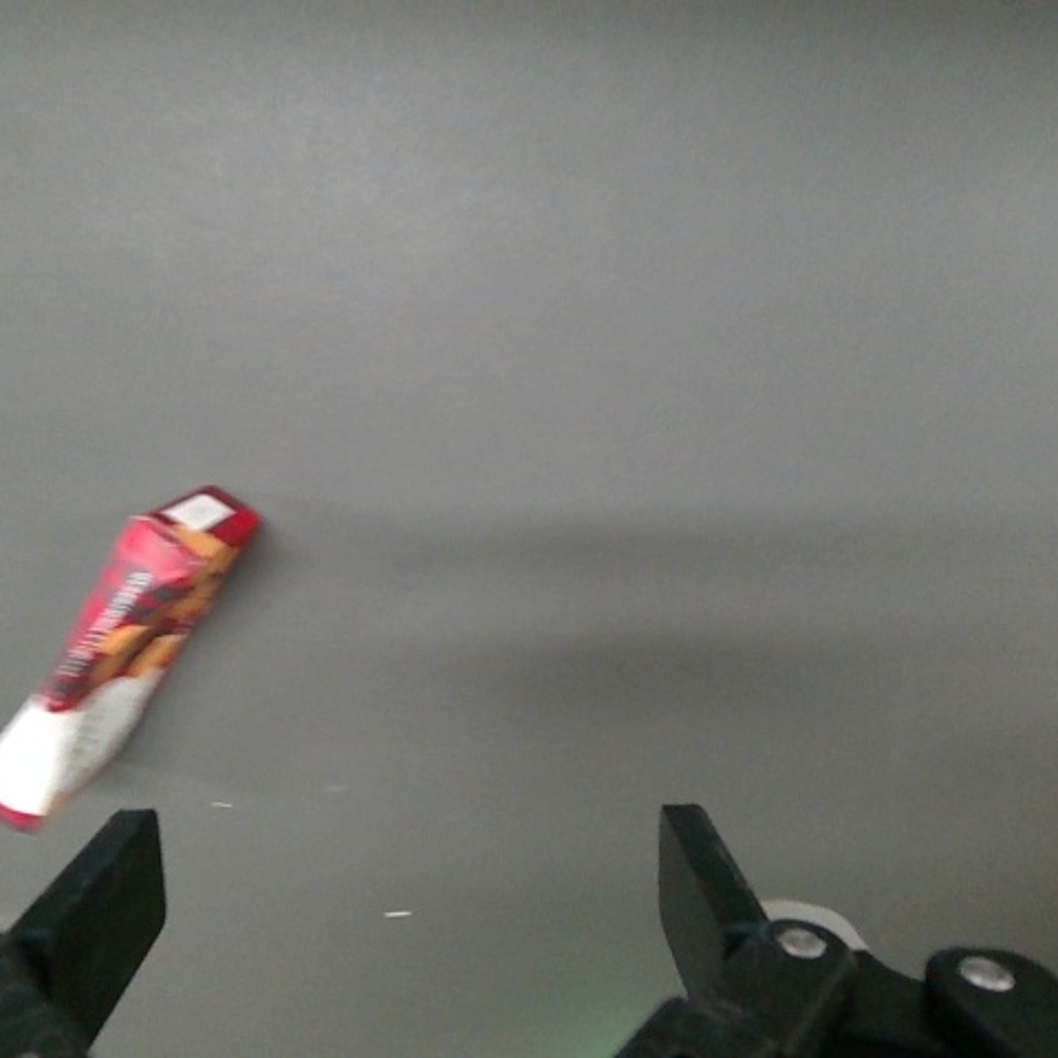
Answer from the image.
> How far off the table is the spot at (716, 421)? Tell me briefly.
Its height is 0.0 cm.
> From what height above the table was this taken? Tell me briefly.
The camera is at 53.3 cm.
